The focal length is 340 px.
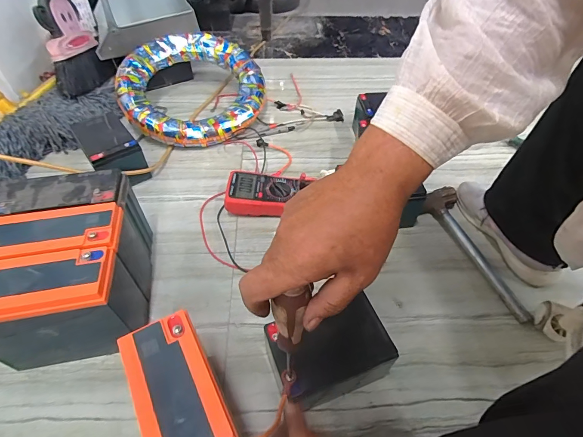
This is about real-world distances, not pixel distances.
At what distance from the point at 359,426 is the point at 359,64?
1.115 meters

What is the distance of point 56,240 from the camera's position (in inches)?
18.07

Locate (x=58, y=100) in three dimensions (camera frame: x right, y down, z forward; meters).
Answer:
(-0.598, -0.305, 0.868)

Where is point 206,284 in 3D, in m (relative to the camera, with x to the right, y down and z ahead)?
(-0.157, 0.123, 0.624)

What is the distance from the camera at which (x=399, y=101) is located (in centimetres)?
23.8

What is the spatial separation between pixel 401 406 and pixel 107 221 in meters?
0.505

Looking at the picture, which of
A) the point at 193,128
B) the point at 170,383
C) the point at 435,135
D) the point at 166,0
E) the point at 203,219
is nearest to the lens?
the point at 435,135

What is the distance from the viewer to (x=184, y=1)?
3.854ft

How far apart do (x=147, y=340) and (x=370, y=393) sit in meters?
0.333

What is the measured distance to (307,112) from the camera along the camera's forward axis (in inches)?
38.88

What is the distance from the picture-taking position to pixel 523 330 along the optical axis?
1.861ft

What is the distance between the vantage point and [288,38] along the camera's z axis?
1324 mm

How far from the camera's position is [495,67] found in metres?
0.221

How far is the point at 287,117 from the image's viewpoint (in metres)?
0.972

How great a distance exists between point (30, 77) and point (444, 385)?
4.365 ft

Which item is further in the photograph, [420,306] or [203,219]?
[203,219]

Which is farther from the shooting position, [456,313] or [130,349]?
[456,313]

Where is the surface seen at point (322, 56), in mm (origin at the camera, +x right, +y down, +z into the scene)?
(111, -589, 1230)

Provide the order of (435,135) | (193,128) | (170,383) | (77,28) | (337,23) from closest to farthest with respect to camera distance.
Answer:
(435,135) → (170,383) → (193,128) → (77,28) → (337,23)

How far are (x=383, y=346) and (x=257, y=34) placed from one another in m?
1.326

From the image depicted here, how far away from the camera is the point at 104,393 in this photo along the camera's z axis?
49.9 cm

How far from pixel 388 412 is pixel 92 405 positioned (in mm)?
429

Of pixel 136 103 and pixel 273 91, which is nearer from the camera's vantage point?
pixel 136 103
